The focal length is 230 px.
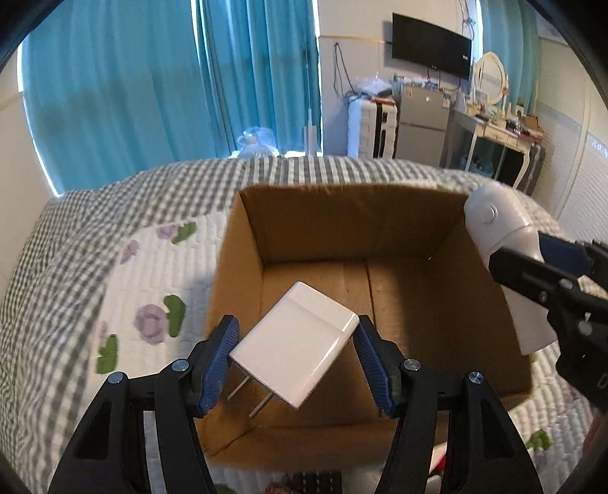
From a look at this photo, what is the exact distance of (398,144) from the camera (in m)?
1.381

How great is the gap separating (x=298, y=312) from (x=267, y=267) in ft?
0.491

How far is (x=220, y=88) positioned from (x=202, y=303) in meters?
1.943

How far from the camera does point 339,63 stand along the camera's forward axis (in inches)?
49.83

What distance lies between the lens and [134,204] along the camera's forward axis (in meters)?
0.337

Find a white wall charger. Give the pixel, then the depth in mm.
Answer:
[295, 347], 96 mm

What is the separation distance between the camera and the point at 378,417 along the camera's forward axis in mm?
162

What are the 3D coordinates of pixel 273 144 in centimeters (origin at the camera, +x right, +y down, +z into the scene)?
(-18.6, -95.5, 179.4)

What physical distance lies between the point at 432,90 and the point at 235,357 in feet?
5.823

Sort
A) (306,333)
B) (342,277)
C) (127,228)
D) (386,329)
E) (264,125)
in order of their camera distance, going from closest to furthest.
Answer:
1. (306,333)
2. (386,329)
3. (342,277)
4. (127,228)
5. (264,125)

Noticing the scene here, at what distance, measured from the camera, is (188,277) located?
252mm

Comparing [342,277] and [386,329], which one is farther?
[342,277]

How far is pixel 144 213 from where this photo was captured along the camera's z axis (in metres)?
0.318

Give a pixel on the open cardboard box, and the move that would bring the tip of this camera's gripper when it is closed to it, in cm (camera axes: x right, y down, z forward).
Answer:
[436, 235], offset (14.8, -5.8, 8.1)

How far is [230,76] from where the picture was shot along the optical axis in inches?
54.60

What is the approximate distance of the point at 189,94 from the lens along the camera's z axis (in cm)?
114.6

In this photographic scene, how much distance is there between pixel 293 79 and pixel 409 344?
189.1 centimetres

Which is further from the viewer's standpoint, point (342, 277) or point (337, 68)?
point (337, 68)

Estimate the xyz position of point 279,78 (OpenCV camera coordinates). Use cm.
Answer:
(-12.0, -137.6, 139.6)
